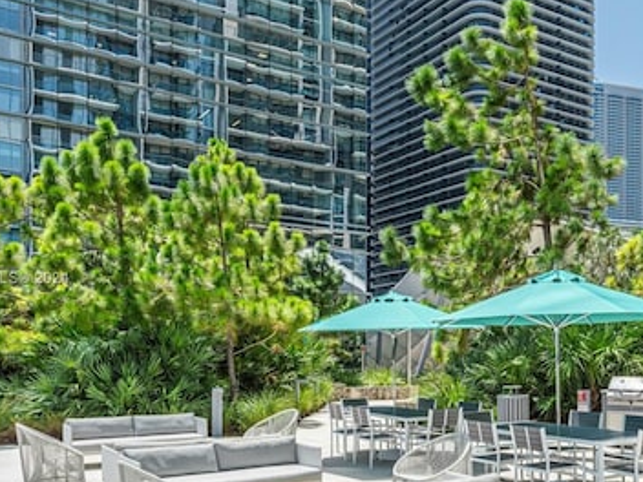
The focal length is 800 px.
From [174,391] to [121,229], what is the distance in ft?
11.0

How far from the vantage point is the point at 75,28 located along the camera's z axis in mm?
66841

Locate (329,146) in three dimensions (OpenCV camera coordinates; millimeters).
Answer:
(901, -8986, 77691)

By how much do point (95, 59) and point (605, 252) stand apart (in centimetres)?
5134

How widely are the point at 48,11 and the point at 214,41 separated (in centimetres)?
1402

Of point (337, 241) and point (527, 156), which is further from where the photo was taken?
point (337, 241)

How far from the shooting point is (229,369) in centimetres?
1612

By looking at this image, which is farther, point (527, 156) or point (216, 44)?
point (216, 44)

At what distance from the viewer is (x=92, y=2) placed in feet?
224

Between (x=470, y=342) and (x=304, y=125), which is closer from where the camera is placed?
(x=470, y=342)

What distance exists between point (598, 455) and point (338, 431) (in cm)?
482

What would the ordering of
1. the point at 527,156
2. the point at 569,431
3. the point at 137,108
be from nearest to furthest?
the point at 569,431 → the point at 527,156 → the point at 137,108

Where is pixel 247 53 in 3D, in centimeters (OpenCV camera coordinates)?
(-659, -1710, 7561)

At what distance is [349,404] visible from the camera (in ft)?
37.4

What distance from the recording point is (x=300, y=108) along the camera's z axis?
77831 millimetres

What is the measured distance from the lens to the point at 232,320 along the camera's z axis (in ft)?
49.6

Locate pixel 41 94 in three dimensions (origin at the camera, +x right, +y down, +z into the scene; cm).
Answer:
(-2093, -1102, 6415)

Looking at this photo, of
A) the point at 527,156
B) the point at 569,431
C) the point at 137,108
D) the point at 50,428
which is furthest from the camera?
the point at 137,108

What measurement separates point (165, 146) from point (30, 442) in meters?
61.6

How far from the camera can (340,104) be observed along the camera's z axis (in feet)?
262

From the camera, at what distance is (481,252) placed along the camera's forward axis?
53.3ft

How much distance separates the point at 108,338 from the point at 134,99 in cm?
5650

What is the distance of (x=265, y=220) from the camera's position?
16162 millimetres
